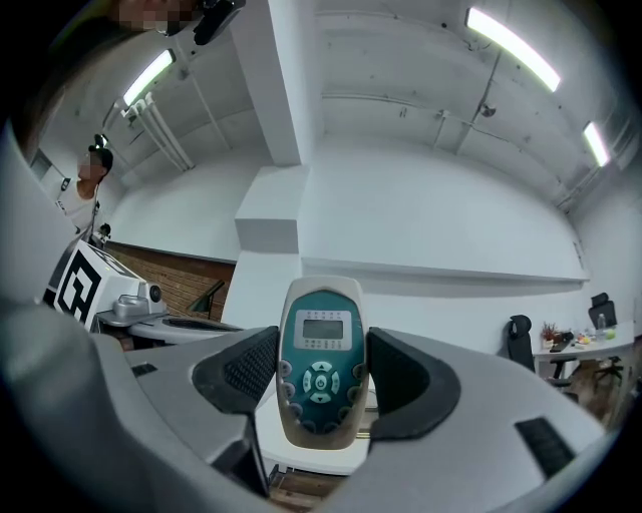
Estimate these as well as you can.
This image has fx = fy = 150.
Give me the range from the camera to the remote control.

Approximately 7.8 centimeters.

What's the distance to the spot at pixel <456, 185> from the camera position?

The depth is 108.4 centimeters.

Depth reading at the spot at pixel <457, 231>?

The spot at pixel <457, 231> sits about 88.3 centimeters away.

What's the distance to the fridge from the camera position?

This image doesn't seem to have a fridge in it.

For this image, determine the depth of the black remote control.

No black remote control in view, so I can't say.

